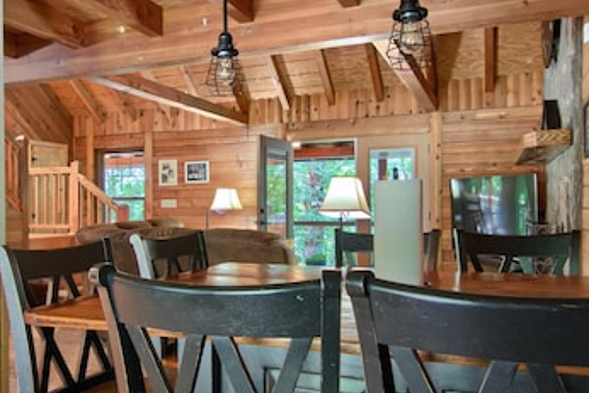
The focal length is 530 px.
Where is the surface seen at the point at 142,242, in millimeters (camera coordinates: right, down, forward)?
(-508, 153, 1748)

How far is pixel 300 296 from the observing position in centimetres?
81

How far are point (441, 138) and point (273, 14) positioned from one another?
362cm

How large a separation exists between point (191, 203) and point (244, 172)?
3.07 ft

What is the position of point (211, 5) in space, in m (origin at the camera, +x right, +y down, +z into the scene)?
(-0.57, -1.31, 3.64)

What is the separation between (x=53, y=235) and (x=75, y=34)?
132 inches

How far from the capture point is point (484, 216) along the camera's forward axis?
554cm

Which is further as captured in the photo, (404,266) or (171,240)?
(171,240)

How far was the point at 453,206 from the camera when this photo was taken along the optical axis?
6050 millimetres

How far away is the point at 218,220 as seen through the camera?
25.4 feet

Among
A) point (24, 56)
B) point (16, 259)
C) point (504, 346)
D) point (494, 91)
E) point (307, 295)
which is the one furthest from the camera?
point (494, 91)

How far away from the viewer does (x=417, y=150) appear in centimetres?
671

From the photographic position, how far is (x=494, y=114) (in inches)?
248

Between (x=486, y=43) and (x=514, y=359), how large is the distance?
5.54 meters

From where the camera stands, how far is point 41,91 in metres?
7.71

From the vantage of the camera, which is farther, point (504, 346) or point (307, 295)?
point (307, 295)

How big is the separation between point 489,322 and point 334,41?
118 inches

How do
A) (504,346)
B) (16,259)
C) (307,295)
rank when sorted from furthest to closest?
(16,259) → (307,295) → (504,346)

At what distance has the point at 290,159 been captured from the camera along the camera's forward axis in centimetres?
696

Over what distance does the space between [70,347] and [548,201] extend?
4.36m

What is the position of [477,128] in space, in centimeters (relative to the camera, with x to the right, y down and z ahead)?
(214, -80, 640)

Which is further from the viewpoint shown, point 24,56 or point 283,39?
point 24,56

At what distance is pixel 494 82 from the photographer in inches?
247
